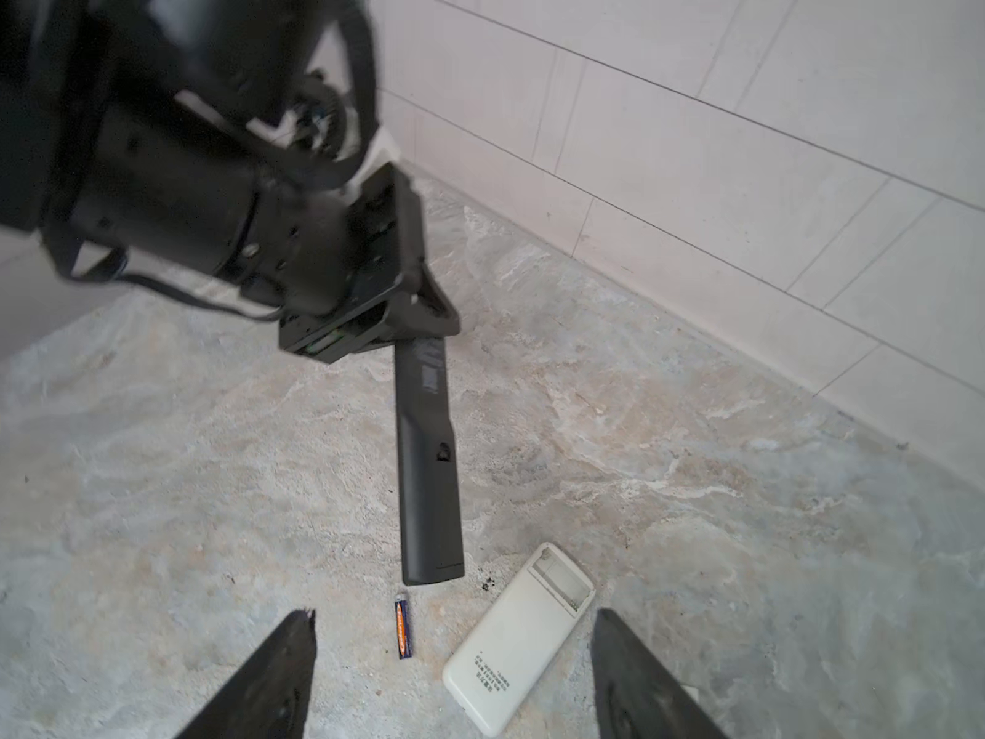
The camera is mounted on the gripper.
Would a rule saying the gripper must be to the right of the white remote at (511,645), in the camera's view, be satisfied?
A) yes
B) no

B)

In a 180-degree rotated copy of this photo, is the gripper to the left of the white remote at (511,645)?
A) no
B) yes

A)

